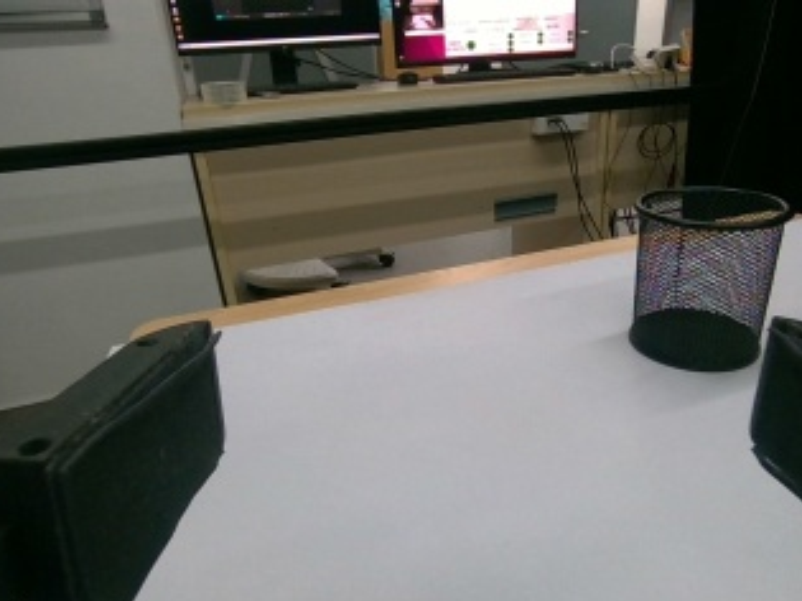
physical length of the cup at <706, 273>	126 mm
